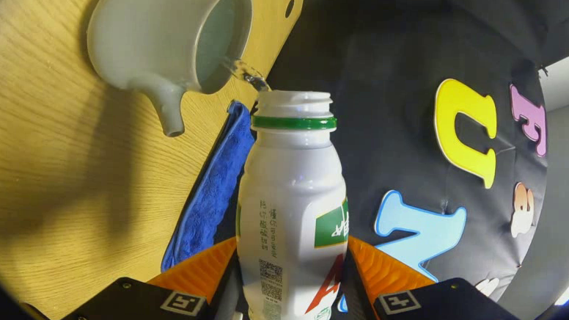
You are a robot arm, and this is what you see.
camera range to the spot at (295, 156) = 0.091 m.
estimated depth of the spot at (254, 284) = 0.109 m.
farther from lens, the spot at (320, 276) or the spot at (372, 12) = The spot at (372, 12).
camera range to the spot at (441, 95) = 0.511 m.
depth order the spot at (444, 180) vs the spot at (317, 274) - farther = The spot at (444, 180).
